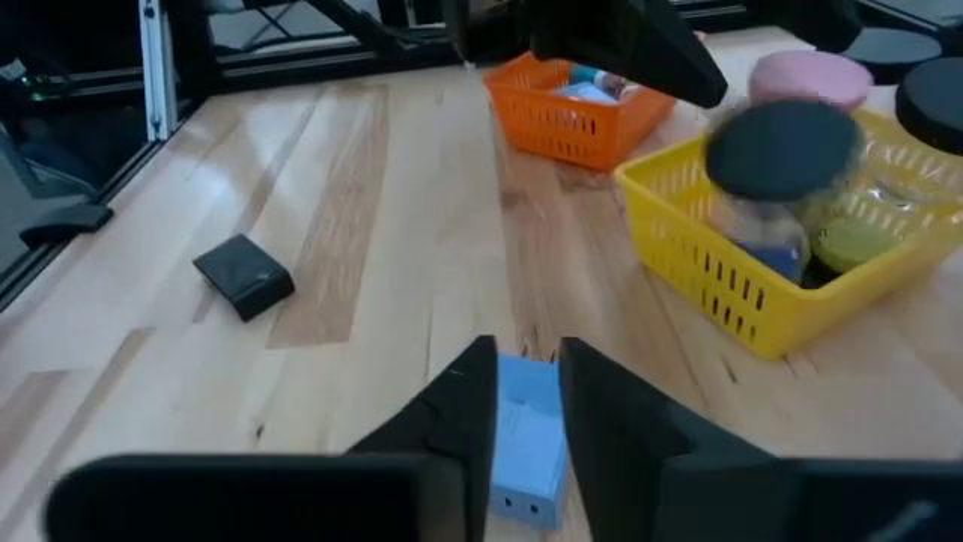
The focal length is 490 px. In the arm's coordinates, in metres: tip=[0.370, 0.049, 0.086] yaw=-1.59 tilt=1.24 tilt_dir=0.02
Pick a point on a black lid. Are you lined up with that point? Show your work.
Black lid: at (930, 89)
Where the gripper would land if lowered straight down: (542, 513)
Gap right in the image ≈ 0.152 m
Gap up in the image ≈ 0.105 m
Image right, in the arm's axes = (cos(yaw), sin(yaw)) = (cos(-1.59), sin(-1.59)) = (-0.019, -1.000)
Image up, in the arm's axes = (-sin(yaw), cos(yaw)) = (1.000, -0.019)
Move = gap right × image right + gap up × image up = 0.152 × (-0.019, -1.000) + 0.105 × (1.000, -0.019) = (0.102, -0.154) m
New position = tip + move = (0.370, 0.049) + (0.102, -0.154) = (0.472, -0.105) m
Distance to move = √(0.102² + (-0.154)²) = 0.185 m
Lined up (within 0.02 m)? 0.185 ≥ 0.02, so no
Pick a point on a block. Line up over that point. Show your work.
Block: at (243, 271)
Where the gripper would land if lowered straight down: (542, 513)
Gap right in the image ≈ -0.161 m
Gap up in the image ≈ 0.147 m
Image right, in the arm's axes = (cos(yaw), sin(yaw)) = (cos(-1.59), sin(-1.59)) = (-0.019, -1.000)
Image up, in the arm's axes = (-sin(yaw), cos(yaw)) = (1.000, -0.019)
Move = gap right × image right + gap up × image up = -0.161 × (-0.019, -1.000) + 0.147 × (1.000, -0.019) = (0.150, 0.158) m
New position = tip + move = (0.370, 0.049) + (0.150, 0.158) = (0.520, 0.207) m
Distance to move = √(0.150² + 0.158²) = 0.218 m
Lined up before the move (within 0.02 m)? 0.218 ≥ 0.02, so no
